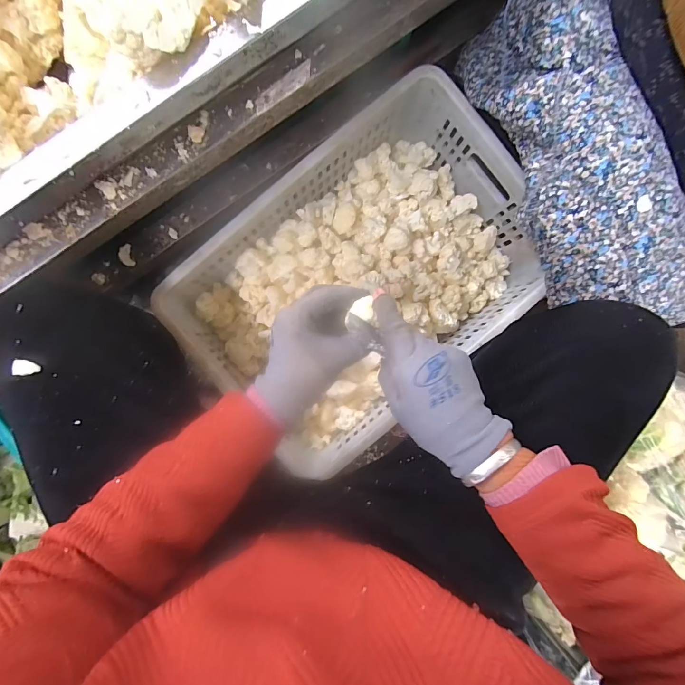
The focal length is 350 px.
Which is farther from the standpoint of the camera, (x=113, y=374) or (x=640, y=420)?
(x=113, y=374)

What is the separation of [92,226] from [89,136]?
92 mm

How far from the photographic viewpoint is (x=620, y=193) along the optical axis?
36.9cm

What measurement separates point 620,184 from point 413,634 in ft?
1.47

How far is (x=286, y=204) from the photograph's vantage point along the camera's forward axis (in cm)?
52.4

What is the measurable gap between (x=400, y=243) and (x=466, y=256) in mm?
151

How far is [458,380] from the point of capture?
287mm

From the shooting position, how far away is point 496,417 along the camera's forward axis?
29.8 cm

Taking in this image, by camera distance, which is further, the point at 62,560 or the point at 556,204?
the point at 556,204

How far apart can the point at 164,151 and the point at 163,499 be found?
327mm

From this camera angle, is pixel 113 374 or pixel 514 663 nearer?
pixel 514 663

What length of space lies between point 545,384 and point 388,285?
272mm

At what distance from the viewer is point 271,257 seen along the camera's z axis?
0.56 metres

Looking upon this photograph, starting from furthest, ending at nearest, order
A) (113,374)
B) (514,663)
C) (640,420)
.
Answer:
1. (113,374)
2. (640,420)
3. (514,663)

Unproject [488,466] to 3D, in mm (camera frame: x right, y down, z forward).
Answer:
(114, 97, 274)

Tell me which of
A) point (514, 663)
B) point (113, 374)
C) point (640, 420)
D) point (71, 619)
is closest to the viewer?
point (514, 663)

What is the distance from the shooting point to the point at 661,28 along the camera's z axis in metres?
0.34

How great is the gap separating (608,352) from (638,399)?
0.05 meters

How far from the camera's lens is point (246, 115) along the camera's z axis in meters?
0.36

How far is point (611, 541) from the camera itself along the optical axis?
0.25 m

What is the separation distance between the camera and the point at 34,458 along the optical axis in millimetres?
327

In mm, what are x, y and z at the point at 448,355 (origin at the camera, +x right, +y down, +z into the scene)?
(88, 10, 290)

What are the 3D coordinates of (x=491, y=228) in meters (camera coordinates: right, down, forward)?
(0.251, -0.192, 0.591)
